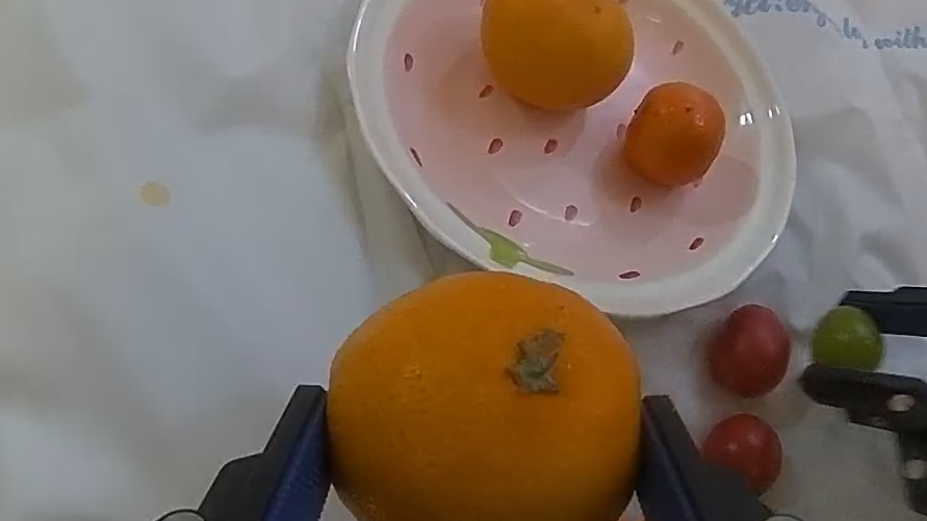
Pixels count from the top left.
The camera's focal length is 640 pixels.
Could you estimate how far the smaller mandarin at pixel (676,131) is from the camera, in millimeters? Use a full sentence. The smaller mandarin at pixel (676,131) sits 242 millimeters from the camera.
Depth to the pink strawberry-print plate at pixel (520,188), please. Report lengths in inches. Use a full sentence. Measured from the camera, the pink strawberry-print plate at pixel (520,188) is 10.0 inches away.
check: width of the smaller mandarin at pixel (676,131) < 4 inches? yes
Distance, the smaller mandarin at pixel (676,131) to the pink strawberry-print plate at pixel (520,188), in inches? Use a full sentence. The smaller mandarin at pixel (676,131) and the pink strawberry-print plate at pixel (520,188) are 2.6 inches apart.
